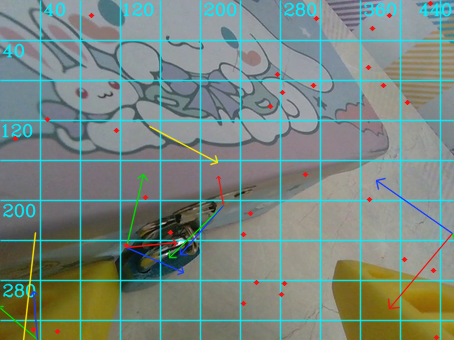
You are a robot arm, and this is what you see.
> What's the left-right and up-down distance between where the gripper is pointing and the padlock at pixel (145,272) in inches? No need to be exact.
1 inch left; 0 inches up
